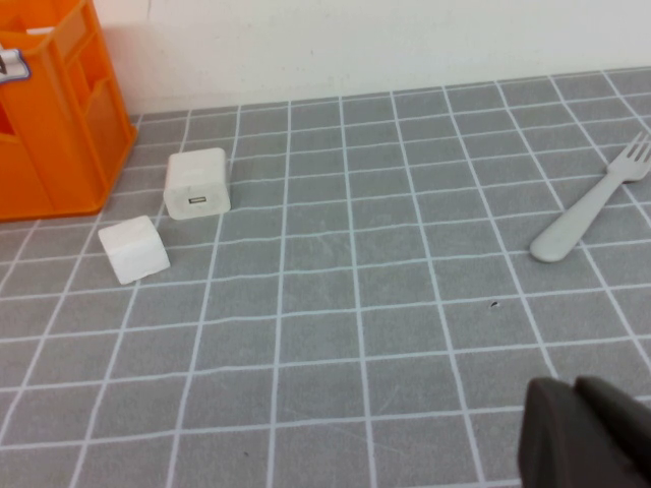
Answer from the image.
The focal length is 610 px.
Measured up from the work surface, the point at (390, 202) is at 0.0 cm.
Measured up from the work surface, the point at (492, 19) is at 6.2 cm.
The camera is 27.0 cm above the work surface.
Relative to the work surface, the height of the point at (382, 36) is 5.6 cm.
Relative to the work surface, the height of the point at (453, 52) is 3.3 cm.
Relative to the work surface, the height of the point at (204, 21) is 8.6 cm.
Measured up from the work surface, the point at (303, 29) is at 7.0 cm.
